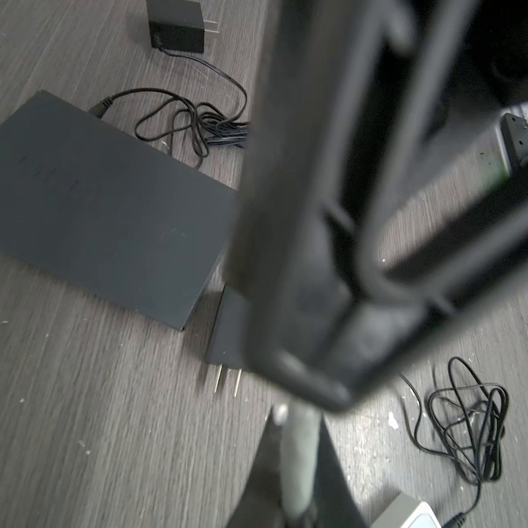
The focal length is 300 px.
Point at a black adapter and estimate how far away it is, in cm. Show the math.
Location: (175, 23)
Edges: (149, 26), (203, 26)
Size in pixels = 203 − 149 = 54 px
True size ≈ 4.8 cm
Depth = focal length × true size / size in pixels = 300 × 4.8 / 54 = 26.7 cm
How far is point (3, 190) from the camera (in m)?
0.177
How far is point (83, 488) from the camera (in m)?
0.161
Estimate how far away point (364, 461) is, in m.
0.209
